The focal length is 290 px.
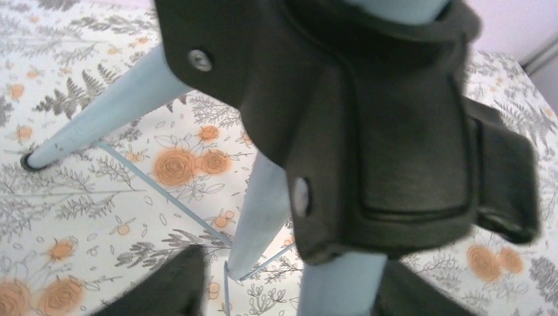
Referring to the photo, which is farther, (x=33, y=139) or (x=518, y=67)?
(x=518, y=67)

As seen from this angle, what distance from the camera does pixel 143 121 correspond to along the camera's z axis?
32.1 cm

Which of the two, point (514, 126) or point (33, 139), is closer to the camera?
point (33, 139)

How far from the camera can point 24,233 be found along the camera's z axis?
24.2 cm

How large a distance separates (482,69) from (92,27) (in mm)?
645

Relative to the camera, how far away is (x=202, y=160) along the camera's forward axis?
31.3cm

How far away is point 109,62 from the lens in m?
0.352

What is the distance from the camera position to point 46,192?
0.262m

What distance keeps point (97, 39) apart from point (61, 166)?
0.186m

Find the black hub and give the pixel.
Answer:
[368, 118]

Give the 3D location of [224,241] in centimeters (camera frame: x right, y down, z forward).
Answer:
(-5.3, 8.1, 27.4)

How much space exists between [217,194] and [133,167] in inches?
3.50

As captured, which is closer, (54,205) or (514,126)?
(54,205)

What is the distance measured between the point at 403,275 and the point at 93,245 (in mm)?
269

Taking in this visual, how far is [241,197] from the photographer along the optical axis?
30.2 cm

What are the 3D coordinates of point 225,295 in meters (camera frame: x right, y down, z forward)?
(-0.049, 0.122, 0.251)

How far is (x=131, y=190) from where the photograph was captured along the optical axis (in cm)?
28.0

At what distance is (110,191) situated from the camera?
275 millimetres

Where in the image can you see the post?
(342,286)
